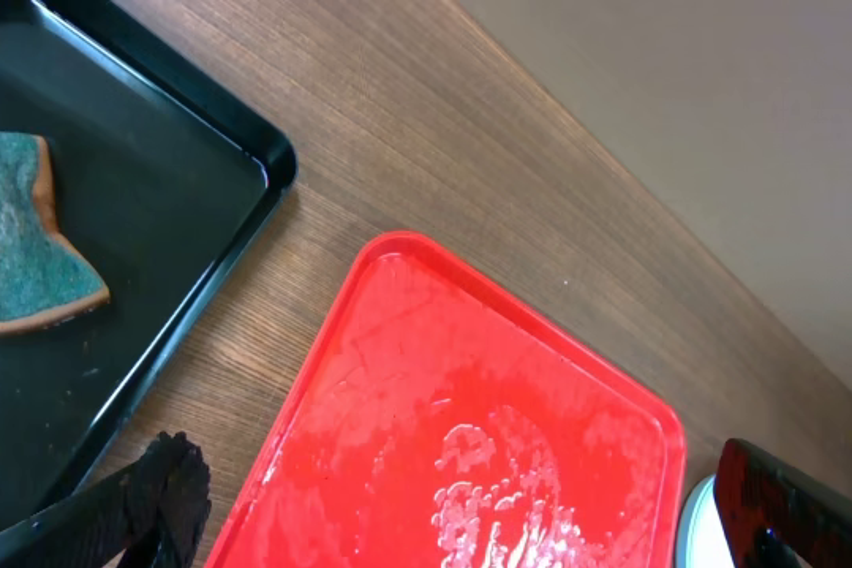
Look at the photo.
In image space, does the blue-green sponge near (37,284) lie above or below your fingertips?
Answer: above
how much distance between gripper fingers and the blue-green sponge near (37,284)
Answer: 0.250 meters
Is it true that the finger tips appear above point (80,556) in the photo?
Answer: yes
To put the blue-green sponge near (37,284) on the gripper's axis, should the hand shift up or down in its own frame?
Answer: down
